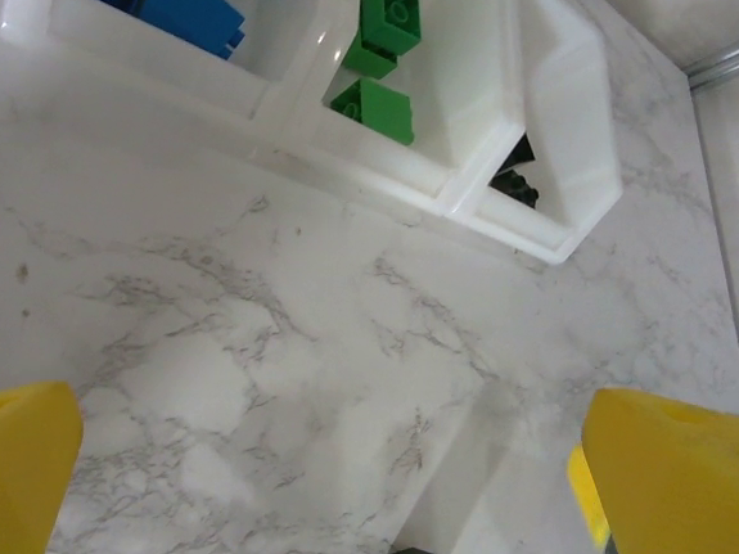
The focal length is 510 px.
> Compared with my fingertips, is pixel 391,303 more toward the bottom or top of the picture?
top
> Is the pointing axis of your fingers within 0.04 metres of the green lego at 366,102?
yes
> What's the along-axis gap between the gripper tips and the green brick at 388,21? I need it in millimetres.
266 millimetres
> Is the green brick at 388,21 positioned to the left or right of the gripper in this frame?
right
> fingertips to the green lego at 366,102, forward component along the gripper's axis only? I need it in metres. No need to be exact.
0.22 metres
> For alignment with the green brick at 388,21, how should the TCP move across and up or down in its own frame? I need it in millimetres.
right: 32 millimetres, then up: 46 millimetres
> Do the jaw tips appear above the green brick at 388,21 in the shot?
no
